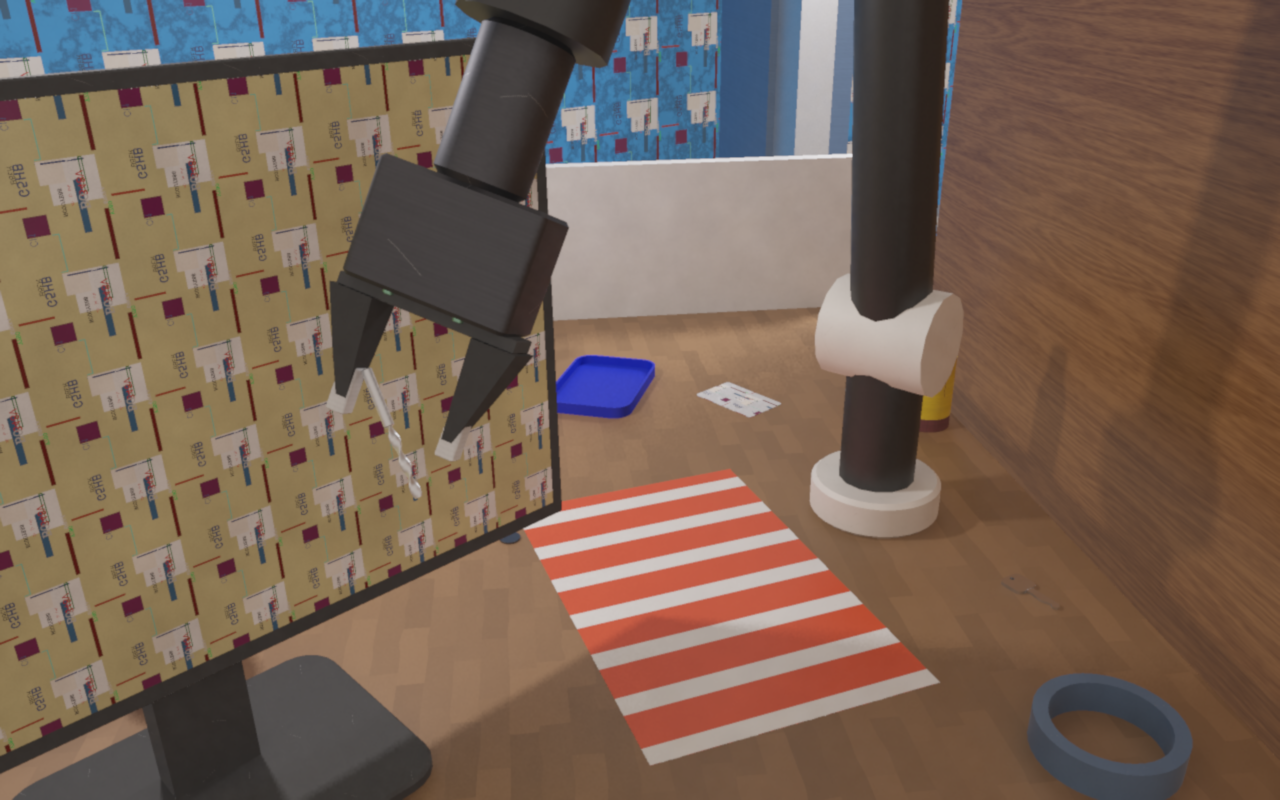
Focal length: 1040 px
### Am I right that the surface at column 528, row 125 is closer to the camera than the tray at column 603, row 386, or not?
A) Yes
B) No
A

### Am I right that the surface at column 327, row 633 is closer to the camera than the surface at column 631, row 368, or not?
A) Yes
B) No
A

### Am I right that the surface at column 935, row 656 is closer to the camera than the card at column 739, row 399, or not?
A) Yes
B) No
A

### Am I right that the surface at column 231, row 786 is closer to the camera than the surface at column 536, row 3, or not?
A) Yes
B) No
B

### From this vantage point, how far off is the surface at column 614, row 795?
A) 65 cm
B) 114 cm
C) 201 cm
A

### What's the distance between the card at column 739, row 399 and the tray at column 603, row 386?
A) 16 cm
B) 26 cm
A

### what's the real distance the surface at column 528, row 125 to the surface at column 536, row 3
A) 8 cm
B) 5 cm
B

